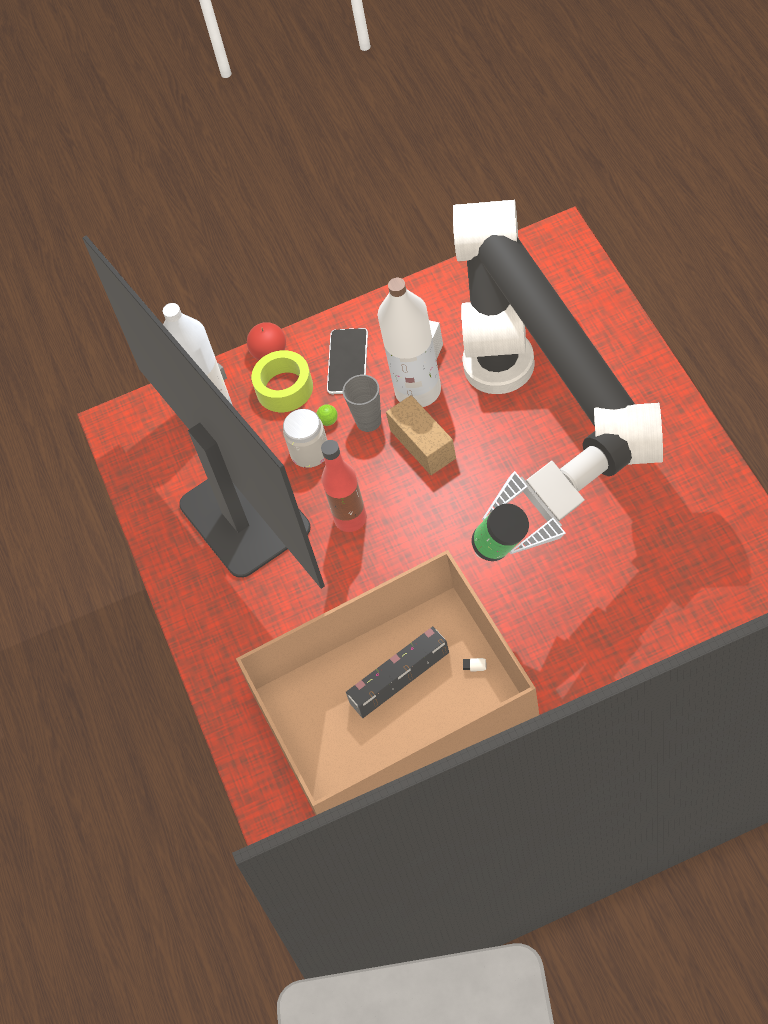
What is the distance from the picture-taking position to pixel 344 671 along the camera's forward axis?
9.623ft

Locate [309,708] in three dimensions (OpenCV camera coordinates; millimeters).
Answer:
(-126, 333, 2905)

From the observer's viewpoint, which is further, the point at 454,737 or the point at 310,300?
the point at 310,300

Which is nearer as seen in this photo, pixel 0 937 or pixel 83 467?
pixel 0 937

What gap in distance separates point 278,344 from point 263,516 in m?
0.471

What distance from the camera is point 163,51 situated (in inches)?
184.33

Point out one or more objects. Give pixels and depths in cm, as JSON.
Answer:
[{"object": "cup", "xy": [363, 401], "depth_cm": 318.9}, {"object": "bottle", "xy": [409, 344], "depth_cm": 304.0}]

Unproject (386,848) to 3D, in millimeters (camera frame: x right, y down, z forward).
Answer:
(4, 525, 2675)

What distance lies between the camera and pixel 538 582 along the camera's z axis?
2.976 metres

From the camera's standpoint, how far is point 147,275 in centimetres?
426.6

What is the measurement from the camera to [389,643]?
2950 mm

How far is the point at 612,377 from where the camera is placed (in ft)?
9.548

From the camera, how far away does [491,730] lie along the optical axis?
9.129 feet

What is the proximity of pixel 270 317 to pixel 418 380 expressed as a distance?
1089mm

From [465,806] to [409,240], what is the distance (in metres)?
1.909

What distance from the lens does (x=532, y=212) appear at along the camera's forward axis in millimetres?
4203

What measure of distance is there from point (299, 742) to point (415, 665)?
234 millimetres

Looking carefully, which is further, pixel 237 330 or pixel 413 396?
pixel 237 330
